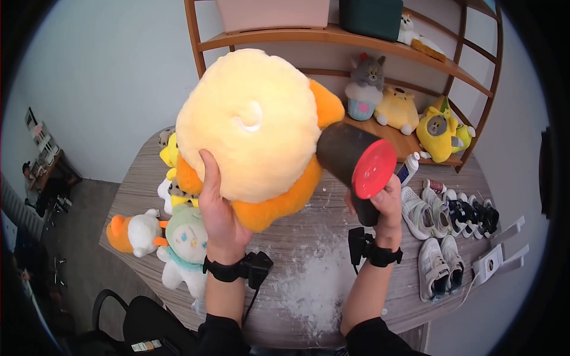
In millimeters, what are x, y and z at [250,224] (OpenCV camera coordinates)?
(-31, 62, 214)

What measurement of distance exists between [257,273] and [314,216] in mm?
280

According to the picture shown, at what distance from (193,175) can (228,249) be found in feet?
0.35

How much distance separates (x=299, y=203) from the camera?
0.21 m

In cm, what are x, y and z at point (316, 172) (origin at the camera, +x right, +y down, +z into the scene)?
(4.5, -0.1, 20.2)

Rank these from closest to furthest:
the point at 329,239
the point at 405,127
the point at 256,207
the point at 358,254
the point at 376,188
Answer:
the point at 376,188, the point at 256,207, the point at 358,254, the point at 329,239, the point at 405,127

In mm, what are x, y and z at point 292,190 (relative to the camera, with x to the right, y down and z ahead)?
(19, 20, 203)

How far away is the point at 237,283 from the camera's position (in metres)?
0.26

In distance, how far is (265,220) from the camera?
0.21 metres

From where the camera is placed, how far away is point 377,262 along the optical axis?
24.1cm

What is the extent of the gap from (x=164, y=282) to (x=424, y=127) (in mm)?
948

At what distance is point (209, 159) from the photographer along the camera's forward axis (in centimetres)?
18.2

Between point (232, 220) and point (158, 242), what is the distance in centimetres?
36.0

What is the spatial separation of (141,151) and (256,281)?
2.908 ft

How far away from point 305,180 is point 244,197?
7.0 cm

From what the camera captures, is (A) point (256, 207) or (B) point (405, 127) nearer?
(A) point (256, 207)

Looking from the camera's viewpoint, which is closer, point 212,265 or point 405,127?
point 212,265

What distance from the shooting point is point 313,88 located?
18.6 centimetres

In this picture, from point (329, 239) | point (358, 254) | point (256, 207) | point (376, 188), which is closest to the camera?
point (376, 188)

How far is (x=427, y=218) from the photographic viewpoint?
1.289 feet

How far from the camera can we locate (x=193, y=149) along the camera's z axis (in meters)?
0.19

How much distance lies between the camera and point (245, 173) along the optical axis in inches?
7.07
